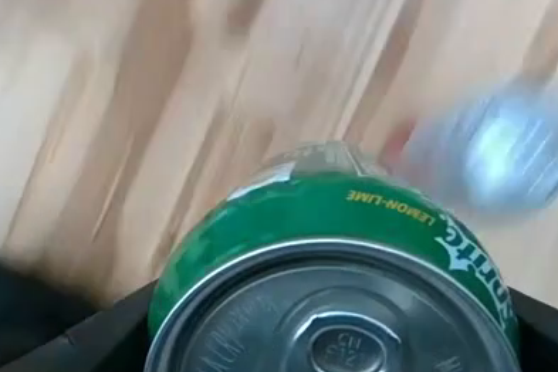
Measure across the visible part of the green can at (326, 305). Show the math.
Physical size ≈ 5.9 cm
Edges: (150, 306), (509, 304)
Apparent size = √((509 − 150)² + (306 − 304)²) = 359 px
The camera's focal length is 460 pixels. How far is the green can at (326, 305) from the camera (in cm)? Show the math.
Distance from the camera = focal length × physical size ÷ apparent size = 460 × 5.9 ÷ 359 = 7.6 cm
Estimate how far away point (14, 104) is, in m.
0.298
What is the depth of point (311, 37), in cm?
30.5
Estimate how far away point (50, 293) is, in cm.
30.2
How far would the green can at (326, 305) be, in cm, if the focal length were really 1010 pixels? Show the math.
Distance from the camera = focal length × physical size ÷ apparent size = 1010 × 5.9 ÷ 359 = 16.6 cm
